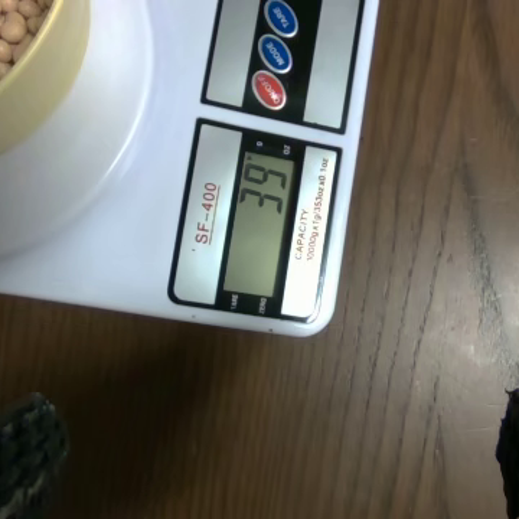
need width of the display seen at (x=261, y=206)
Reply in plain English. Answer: The span of the display seen at (x=261, y=206) from edge to edge is 0.019 m.
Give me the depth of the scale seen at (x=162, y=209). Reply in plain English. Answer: The z-distance from the camera to the scale seen at (x=162, y=209) is 0.167 m.
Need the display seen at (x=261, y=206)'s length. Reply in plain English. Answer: The estimated length of the display seen at (x=261, y=206) is 0.051 m.
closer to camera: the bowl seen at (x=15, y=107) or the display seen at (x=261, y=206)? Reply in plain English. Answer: The bowl seen at (x=15, y=107) and the display seen at (x=261, y=206) differ in depth, and the closer of them is the bowl.
